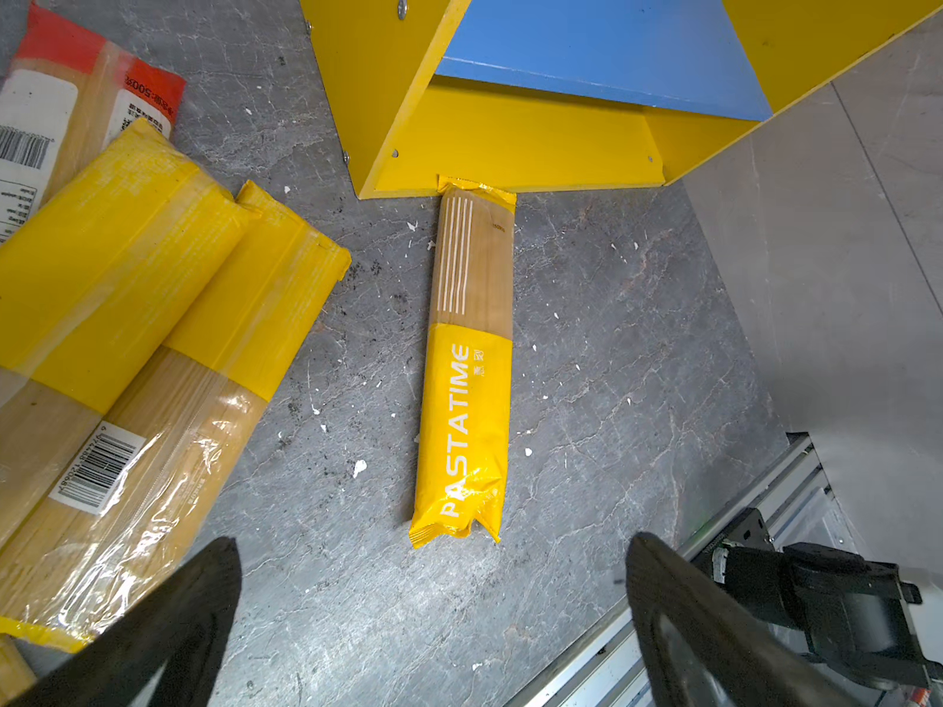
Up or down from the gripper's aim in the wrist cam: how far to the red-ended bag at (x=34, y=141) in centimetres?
up: 8
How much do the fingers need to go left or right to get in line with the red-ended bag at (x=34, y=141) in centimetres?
left: 23
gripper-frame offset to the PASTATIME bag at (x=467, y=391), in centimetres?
right: 3, down: 9, forward: 20
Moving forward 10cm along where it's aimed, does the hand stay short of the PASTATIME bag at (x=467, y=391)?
yes
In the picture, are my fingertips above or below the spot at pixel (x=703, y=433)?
below
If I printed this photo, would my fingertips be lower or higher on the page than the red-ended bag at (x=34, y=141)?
lower
